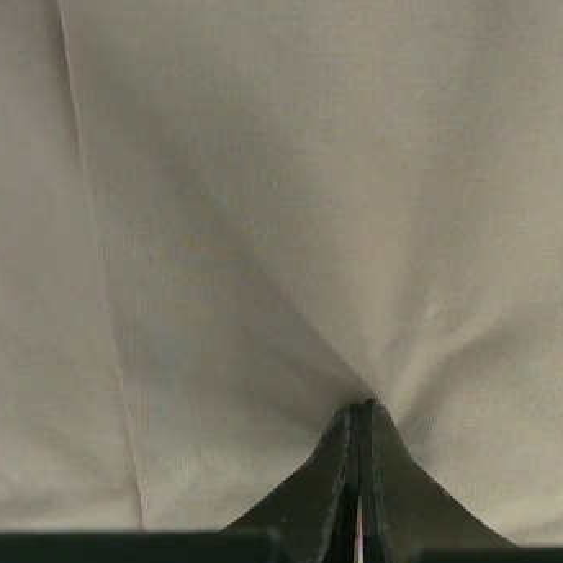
fingertips to the cloth at pixel <326, 192> (cm)	5
